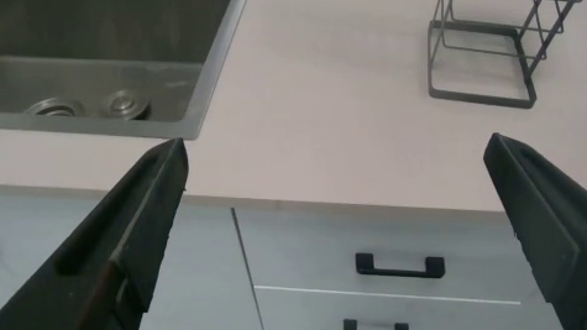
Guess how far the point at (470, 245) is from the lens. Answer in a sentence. The point at (470, 245) appears at a camera distance of 423 millimeters.
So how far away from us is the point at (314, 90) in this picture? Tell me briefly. The point at (314, 90) sits 459 millimeters from the camera.
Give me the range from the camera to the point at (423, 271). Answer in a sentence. Looking through the camera, the point at (423, 271) is about 469 millimeters away.
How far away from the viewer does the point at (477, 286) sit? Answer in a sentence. The distance from the camera to the point at (477, 286) is 505 millimeters.
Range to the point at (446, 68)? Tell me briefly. The depth of the point at (446, 68) is 487 millimeters.
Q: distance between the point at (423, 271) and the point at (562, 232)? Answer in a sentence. A straight line from the point at (423, 271) to the point at (562, 232) would be 409 millimeters long.
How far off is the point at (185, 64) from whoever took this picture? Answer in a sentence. The point at (185, 64) has a depth from the camera of 777 millimeters.
